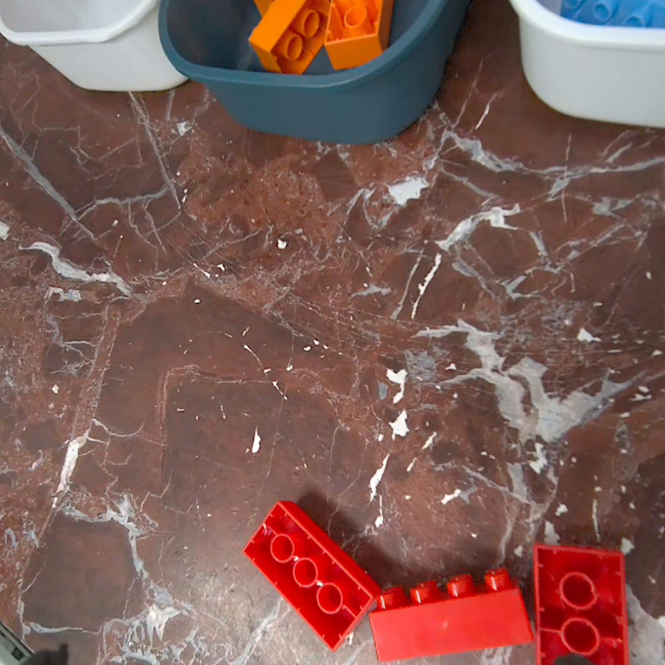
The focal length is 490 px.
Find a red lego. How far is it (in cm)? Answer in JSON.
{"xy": [315, 575], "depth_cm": 24.4}
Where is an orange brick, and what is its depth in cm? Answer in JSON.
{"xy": [363, 22], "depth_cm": 27.5}
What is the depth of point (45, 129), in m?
0.403
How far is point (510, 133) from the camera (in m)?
0.258
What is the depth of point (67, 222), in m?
0.374
